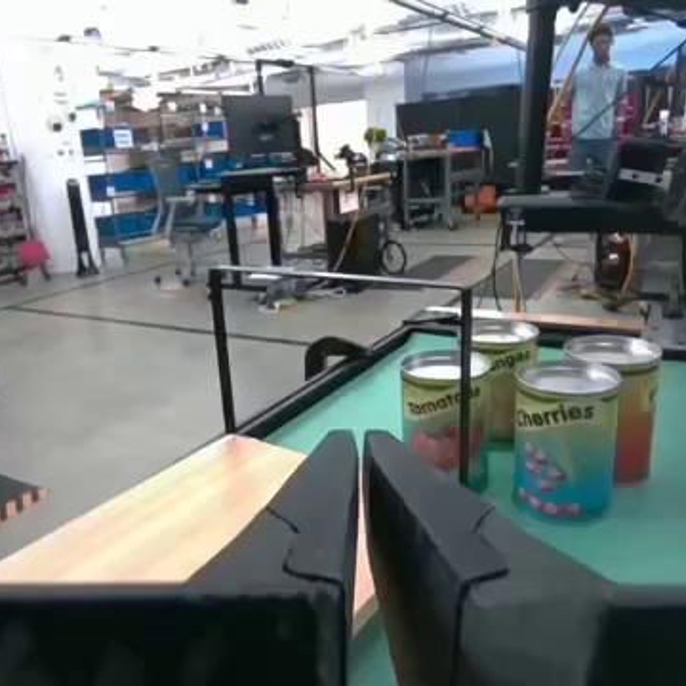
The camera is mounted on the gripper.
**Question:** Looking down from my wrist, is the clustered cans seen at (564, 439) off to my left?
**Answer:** No.

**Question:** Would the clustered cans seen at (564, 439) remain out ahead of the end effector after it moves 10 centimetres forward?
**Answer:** Yes.

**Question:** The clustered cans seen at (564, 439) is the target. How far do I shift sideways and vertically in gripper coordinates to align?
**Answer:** Right: 15.7 centimetres / down: 13.4 centimetres.

